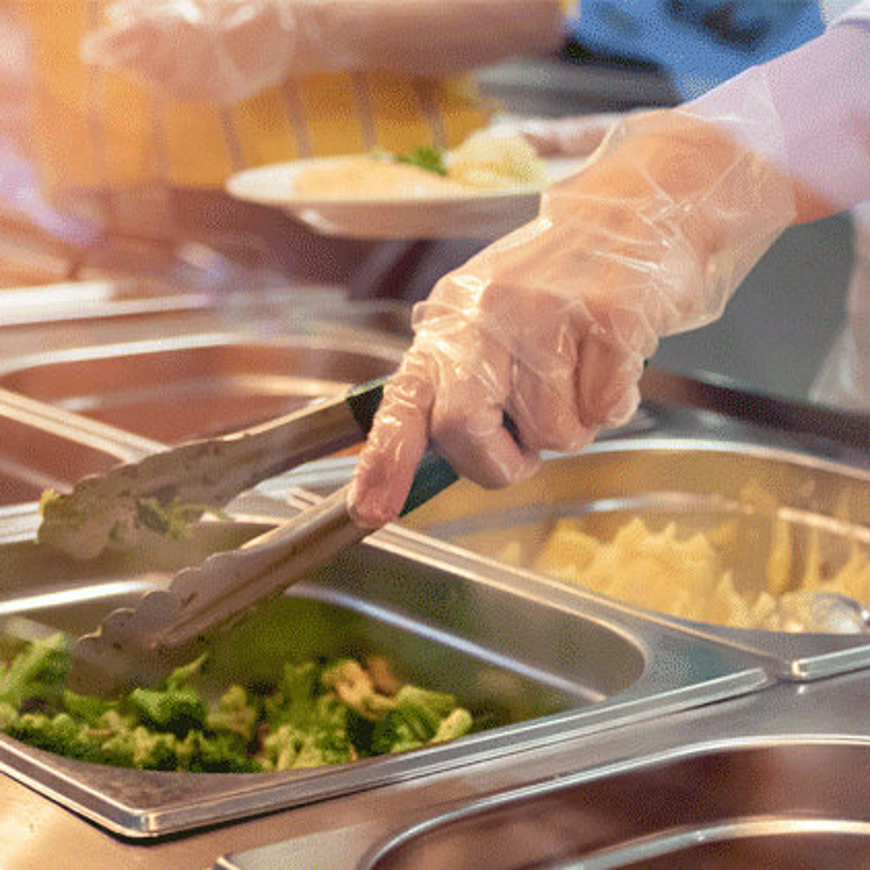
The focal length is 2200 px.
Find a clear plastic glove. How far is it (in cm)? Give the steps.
Location: (582, 297)
Edges: (351, 512), (776, 116)
Size in pixels = √((776 − 351)² + (512 − 116)²) = 581 px
Actual size ≈ 22.1 cm
Depth = focal length × actual size ÷ size in pixels = 2200 × 22.1 ÷ 581 = 83.7 cm
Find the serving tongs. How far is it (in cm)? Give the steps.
Location: (221, 570)
Edges: (69, 648), (382, 388)
Size in pixels = √((382 − 69)² + (648 − 388)²) = 407 px
Actual size ≈ 15.2 cm
Depth = focal length × actual size ÷ size in pixels = 2200 × 15.2 ÷ 407 = 82.2 cm
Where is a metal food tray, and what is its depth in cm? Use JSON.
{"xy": [372, 596], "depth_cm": 95.0}
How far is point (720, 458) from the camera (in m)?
1.13
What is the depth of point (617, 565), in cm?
108.3
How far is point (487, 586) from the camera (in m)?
0.89
